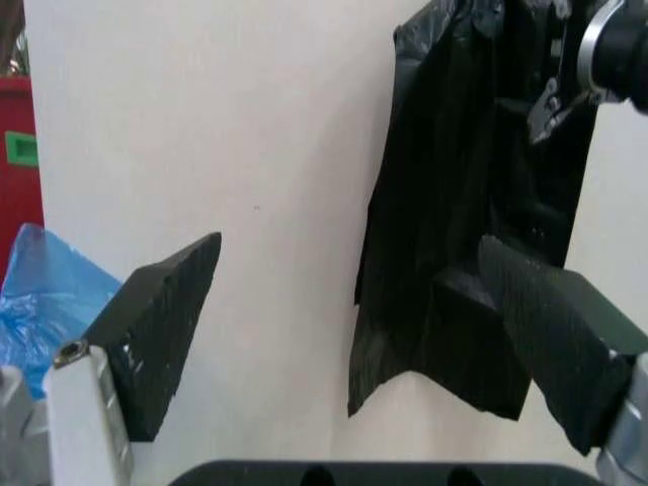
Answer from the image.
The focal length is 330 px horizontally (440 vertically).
**From the camera, how far is the point at x=471, y=120 (millimetres)? Digits only.**
439

**Length of the straight line joining the point at x=231, y=311 and the point at x=610, y=411 (millimetres)? Digits only.**
462

**Of the point at x=610, y=411 and the point at x=231, y=311, which one is farther from the camera?**
point at x=231, y=311

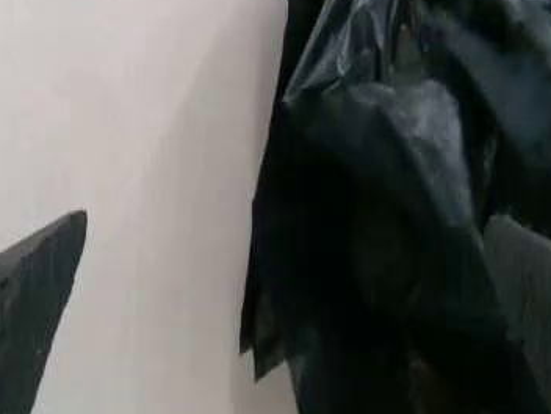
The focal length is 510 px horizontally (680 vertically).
**From the camera, how far is the point at x=8, y=143 (millimetres)? Digits only.**
412

**Length of the straight line joining the point at x=221, y=123 and the point at x=293, y=46 (millimetres)? Digits only.**
106

**Of the point at x=293, y=46 and the point at x=127, y=237, which one is farther from the camera?**
point at x=127, y=237

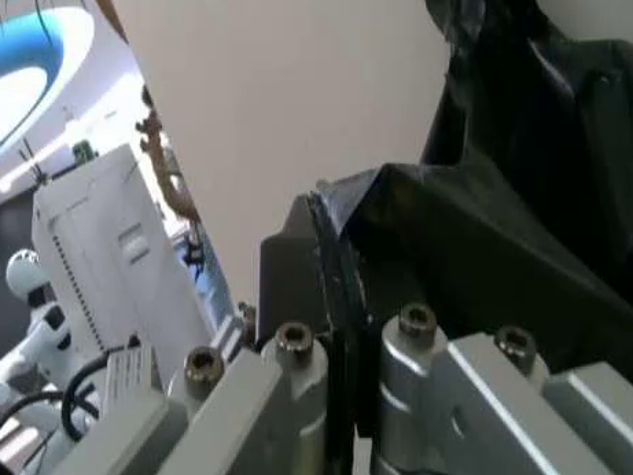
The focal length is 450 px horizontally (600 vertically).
**From the camera, how far is the point at x=457, y=461 (millimetres)? Digits only.**
83

**Length of the straight line joining the point at x=280, y=186 and the point at x=576, y=463 (millimetres)? Digits only.**
489

**Of the point at x=306, y=378 and the point at x=324, y=106, which one is farther from the camera?**
point at x=324, y=106

